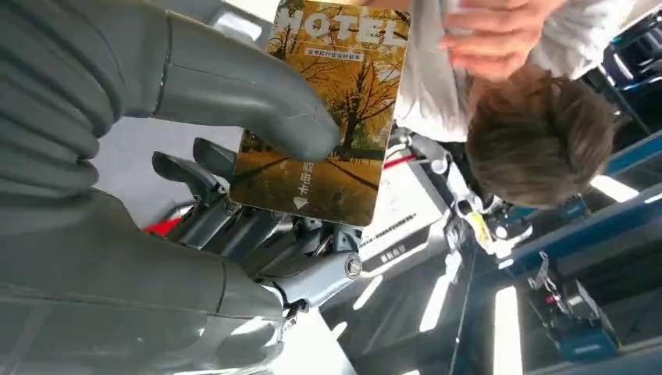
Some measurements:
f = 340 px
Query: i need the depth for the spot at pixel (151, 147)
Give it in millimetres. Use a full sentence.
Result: The spot at pixel (151, 147) lies at roughly 2100mm from the camera.
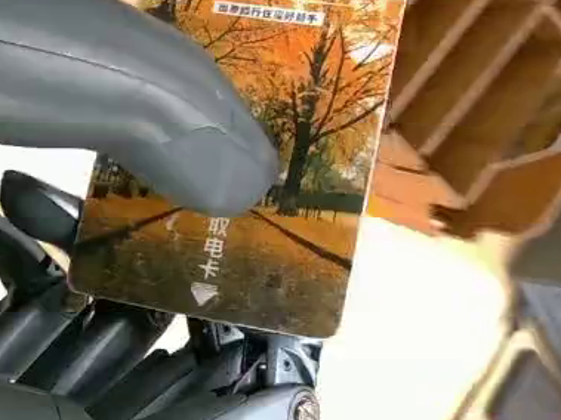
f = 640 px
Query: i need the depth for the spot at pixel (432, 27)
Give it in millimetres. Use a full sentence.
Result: The spot at pixel (432, 27) lies at roughly 292mm from the camera.
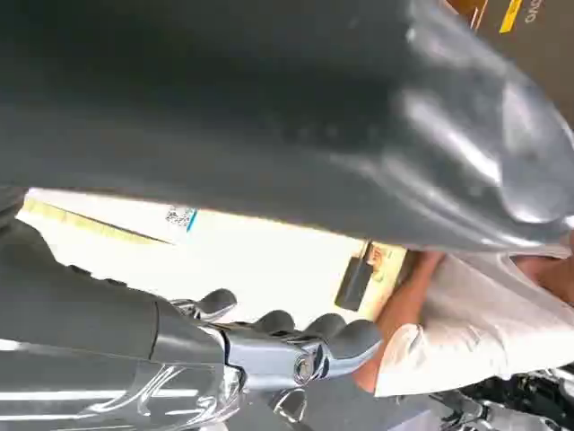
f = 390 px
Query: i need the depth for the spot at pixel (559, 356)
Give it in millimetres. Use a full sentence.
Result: The spot at pixel (559, 356) lies at roughly 562mm from the camera.
